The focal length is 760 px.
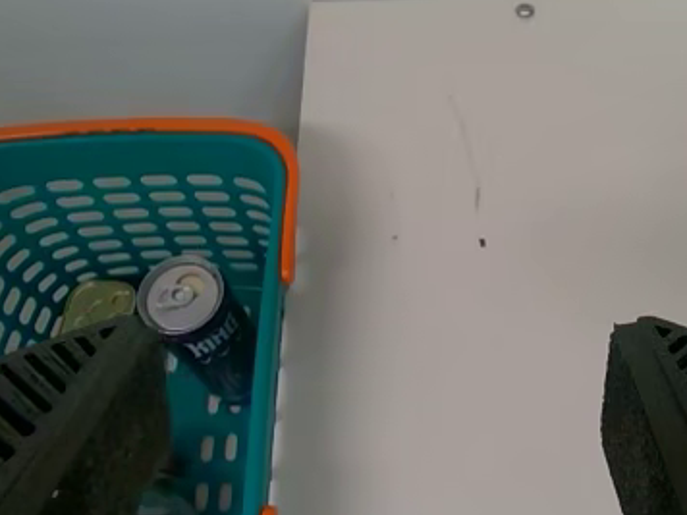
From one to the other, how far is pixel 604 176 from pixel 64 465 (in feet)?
1.534

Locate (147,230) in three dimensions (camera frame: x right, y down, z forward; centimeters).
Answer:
(-15.0, -2.1, 60.7)

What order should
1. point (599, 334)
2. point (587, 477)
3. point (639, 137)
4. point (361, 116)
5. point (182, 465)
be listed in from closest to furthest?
point (587, 477) < point (599, 334) < point (639, 137) < point (361, 116) < point (182, 465)

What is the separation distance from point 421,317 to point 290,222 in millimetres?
103

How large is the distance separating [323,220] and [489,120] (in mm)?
139

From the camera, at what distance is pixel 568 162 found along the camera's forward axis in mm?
508

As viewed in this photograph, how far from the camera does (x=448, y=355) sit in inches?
18.05

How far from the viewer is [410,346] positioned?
46.5 cm

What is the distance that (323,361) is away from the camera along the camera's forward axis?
0.469 meters

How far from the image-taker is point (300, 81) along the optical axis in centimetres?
68.7

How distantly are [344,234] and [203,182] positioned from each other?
0.375 feet

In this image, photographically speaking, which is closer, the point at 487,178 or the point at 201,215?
the point at 487,178

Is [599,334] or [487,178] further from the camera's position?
[487,178]

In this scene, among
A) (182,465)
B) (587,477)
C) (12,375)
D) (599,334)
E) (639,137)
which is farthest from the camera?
(182,465)

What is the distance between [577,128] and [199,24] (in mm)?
320

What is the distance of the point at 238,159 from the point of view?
20.37 inches

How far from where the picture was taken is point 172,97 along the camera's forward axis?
718mm

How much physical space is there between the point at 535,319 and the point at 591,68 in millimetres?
206

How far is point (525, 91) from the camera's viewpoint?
540 millimetres

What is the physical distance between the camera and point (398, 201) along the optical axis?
0.513 m

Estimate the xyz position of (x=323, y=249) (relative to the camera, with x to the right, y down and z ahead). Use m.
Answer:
(-0.012, -0.005, 0.505)

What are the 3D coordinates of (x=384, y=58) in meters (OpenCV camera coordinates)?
(0.032, -0.149, 0.570)

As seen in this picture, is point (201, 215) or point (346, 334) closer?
point (346, 334)
